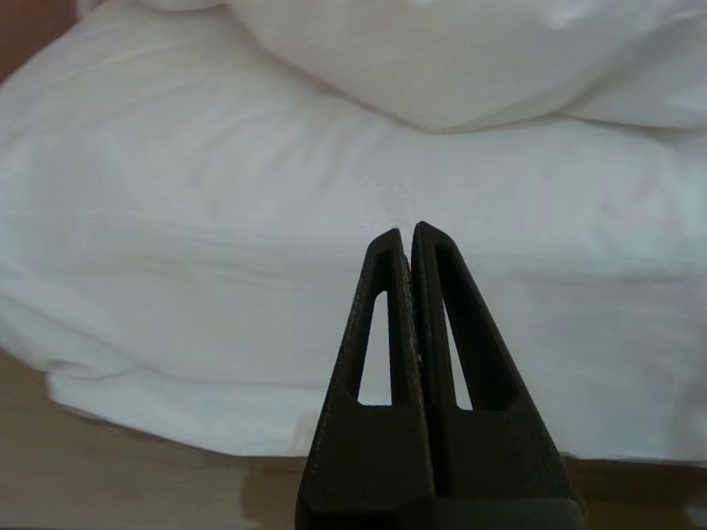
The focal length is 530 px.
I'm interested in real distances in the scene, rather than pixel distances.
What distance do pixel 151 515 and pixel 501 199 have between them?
0.713 m

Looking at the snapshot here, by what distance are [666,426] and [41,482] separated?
0.882 metres

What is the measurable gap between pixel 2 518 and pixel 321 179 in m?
0.775

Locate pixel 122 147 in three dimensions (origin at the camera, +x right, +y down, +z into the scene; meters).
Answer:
(-0.198, -0.101, 0.461)

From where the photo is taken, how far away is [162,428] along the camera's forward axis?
1.835 ft

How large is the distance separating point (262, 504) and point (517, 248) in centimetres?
60.2

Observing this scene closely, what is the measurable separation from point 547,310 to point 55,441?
0.845 metres

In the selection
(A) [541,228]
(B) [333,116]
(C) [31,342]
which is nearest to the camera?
(A) [541,228]

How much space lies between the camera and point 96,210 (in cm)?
44.7

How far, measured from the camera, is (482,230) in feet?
1.285

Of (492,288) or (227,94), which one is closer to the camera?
(492,288)

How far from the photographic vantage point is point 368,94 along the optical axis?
1.444ft

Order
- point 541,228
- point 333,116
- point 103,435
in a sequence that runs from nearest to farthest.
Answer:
point 541,228 → point 333,116 → point 103,435

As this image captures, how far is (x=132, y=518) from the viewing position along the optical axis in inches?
31.15

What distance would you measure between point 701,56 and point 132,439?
2.961ft

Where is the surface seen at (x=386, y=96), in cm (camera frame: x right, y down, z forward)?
(2.6, -13.5, 42.7)

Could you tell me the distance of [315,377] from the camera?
51.9 centimetres

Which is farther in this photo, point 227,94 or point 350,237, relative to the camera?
point 227,94

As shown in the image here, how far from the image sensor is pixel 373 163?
0.423 m

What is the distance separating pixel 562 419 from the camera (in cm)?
47.2

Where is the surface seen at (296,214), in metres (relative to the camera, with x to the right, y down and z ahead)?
(-0.044, -0.039, 0.414)

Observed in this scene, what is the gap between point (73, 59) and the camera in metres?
0.585
